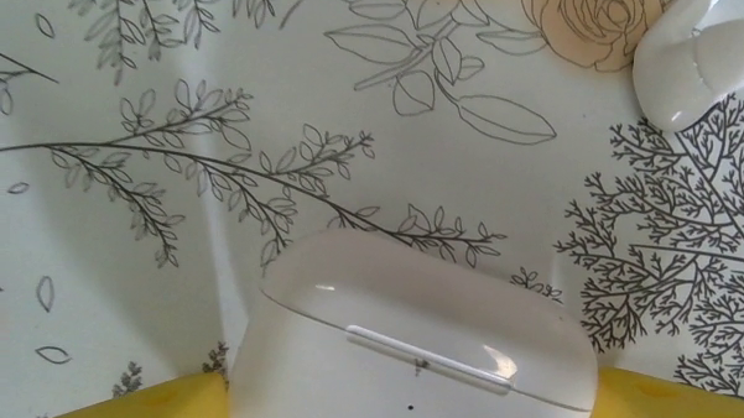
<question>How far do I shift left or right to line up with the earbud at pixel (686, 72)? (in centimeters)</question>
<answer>Best guess: 4.9 cm to the right.</answer>
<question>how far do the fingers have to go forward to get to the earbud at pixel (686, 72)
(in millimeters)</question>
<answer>16 mm along the approach axis.</answer>
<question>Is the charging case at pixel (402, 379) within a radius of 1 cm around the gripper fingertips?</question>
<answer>No</answer>
